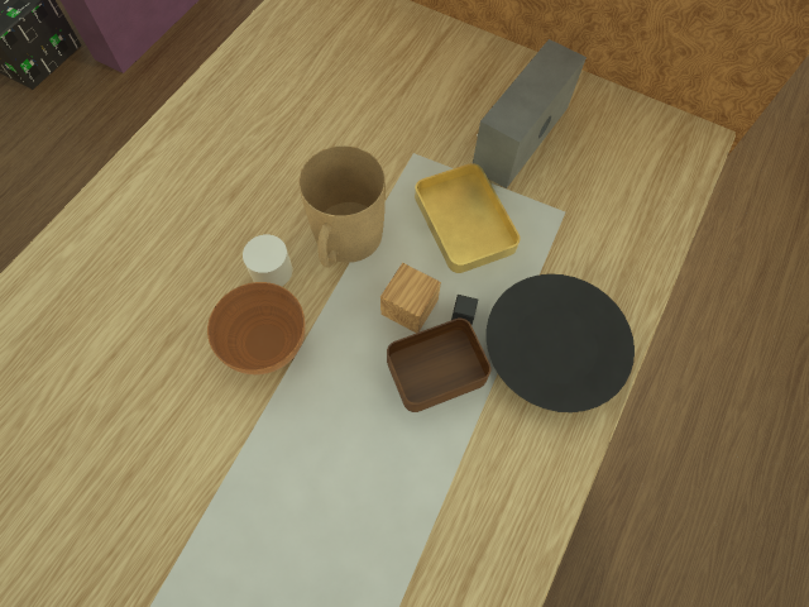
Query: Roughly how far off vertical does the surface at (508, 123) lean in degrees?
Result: 90°.
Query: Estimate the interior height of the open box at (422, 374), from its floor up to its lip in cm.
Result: 3.0 centimetres.
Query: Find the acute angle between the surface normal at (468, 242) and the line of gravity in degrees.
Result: 0°.
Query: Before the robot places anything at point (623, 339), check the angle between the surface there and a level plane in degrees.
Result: 24°.
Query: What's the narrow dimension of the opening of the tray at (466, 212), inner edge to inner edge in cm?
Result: 8.7 centimetres.
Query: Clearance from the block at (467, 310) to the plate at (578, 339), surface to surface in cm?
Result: 1.6 centimetres.
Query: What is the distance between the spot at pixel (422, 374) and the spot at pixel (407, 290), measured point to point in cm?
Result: 9.7 centimetres.
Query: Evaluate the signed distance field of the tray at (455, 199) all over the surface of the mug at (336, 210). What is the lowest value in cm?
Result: 5.3 centimetres.
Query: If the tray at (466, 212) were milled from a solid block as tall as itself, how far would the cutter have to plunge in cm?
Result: 1.8 centimetres.
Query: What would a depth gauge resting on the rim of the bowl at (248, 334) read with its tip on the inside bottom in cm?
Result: 5.0 centimetres.
